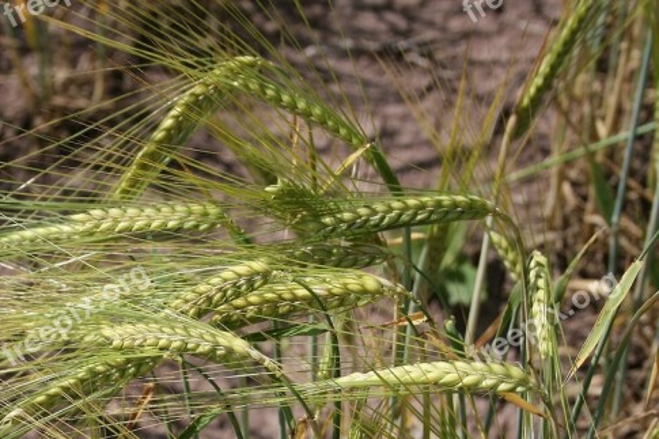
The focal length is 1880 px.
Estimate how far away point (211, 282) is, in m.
0.65
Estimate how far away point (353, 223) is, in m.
0.67
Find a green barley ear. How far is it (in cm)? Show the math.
Position in the image: (383, 214)
Opposite edges: (275, 211), (495, 208)
Apparent size = sqrt((495 - 275)^2 + (211 - 208)^2) = 220 px
Physical size ≈ 7.8 cm
Depth = focal length * physical size / apparent size = 1880 * 7.8 / 220 = 66.7 cm
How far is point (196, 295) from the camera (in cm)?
65.7
